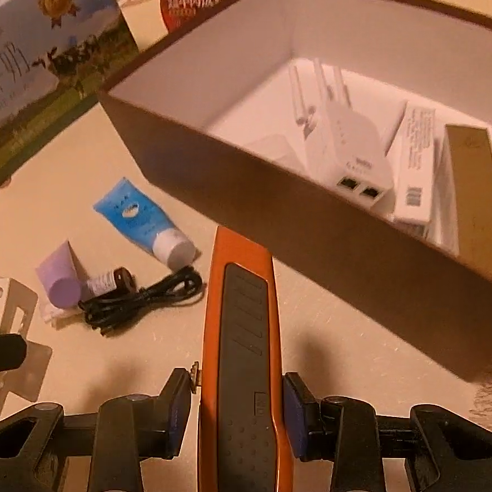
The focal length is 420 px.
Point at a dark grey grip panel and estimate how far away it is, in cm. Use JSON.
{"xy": [241, 341], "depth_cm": 13.8}
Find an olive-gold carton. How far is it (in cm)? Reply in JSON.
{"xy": [478, 203], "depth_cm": 23.0}
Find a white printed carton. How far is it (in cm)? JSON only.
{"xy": [417, 163], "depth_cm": 28.3}
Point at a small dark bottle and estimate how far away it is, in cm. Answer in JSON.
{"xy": [108, 281], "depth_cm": 32.3}
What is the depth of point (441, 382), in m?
0.244
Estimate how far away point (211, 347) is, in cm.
13.6
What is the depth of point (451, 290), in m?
0.178
